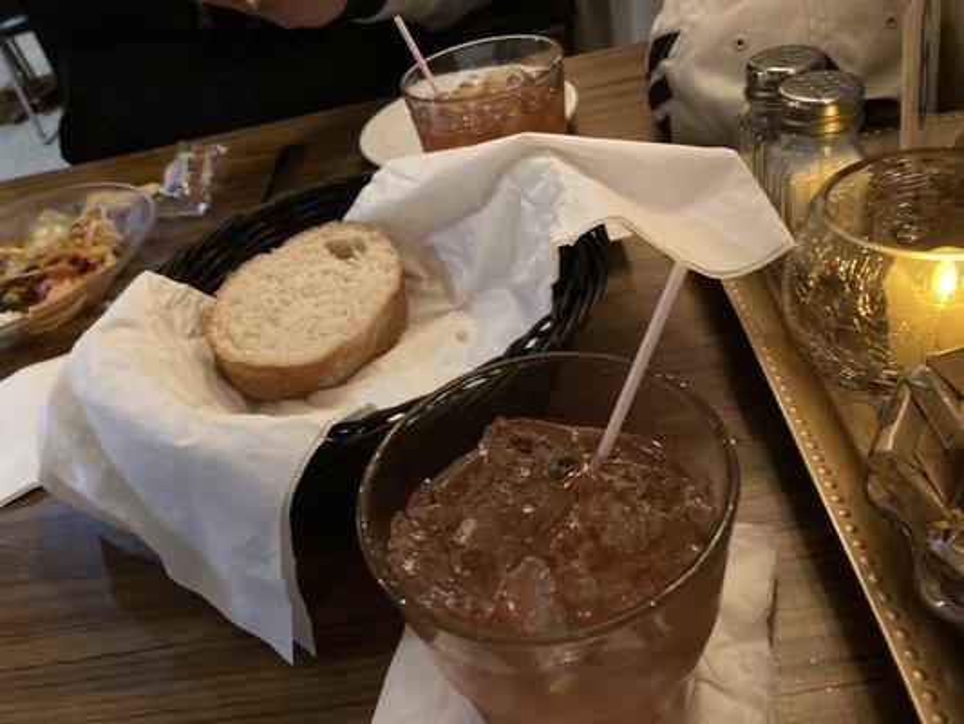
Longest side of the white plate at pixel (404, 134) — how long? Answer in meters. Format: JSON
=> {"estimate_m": 0.131}
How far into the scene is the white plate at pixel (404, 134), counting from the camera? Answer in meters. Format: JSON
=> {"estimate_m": 0.818}
